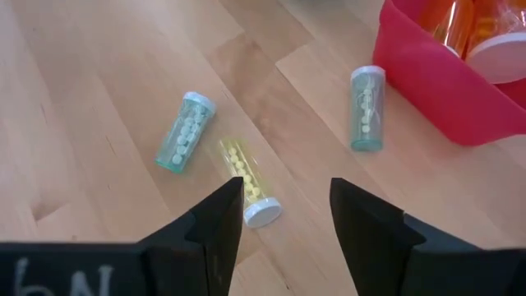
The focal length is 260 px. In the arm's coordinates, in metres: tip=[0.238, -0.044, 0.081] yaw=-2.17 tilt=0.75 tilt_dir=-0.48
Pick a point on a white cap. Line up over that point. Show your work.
White cap: pixel (261, 213)
Where the gripper would land: (291, 219)
Offset right in the picture ≈ -0.020 m
Offset up in the picture ≈ 0.002 m
Picture right, in the arm's axes = (cos(yaw), sin(yaw)) = (cos(-2.17), sin(-2.17)) = (-0.564, -0.826)
Picture up, in the arm's axes = (-sin(yaw), cos(yaw)) = (0.826, -0.564)
Move = offset right × picture right + offset up × picture up = -0.020 × (-0.564, -0.826) + 0.002 × (0.826, -0.564) = (0.013, 0.015) m
Target = tip + move = (0.238, -0.044) + (0.013, 0.015) = (0.251, -0.029) m
Length of the move = √(0.013² + 0.015²) = 0.01985 m
Already lined up (within 0.02 m)? 0.01985 < 0.02, so yes
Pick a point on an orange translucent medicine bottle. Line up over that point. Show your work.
Orange translucent medicine bottle: pixel (446, 20)
Where the gripper would land: (291, 219)
Offset right in the picture ≈ 0.127 m
Offset up in the picture ≈ 0.145 m
Picture right, in the arm's axes = (cos(yaw), sin(yaw)) = (cos(-2.17), sin(-2.17)) = (-0.564, -0.826)
Picture up, in the arm's axes = (-sin(yaw), cos(yaw)) = (0.826, -0.564)
Move = offset right × picture right + offset up × picture up = 0.127 × (-0.564, -0.826) + 0.145 × (0.826, -0.564) = (0.048, -0.187) m
Target = tip + move = (0.238, -0.044) + (0.048, -0.187) = (0.286, -0.231) m
Length of the move = √(0.048² + (-0.187)²) = 0.193 m
Already lined up (within 0.02 m)? 0.193 ≥ 0.02, so no
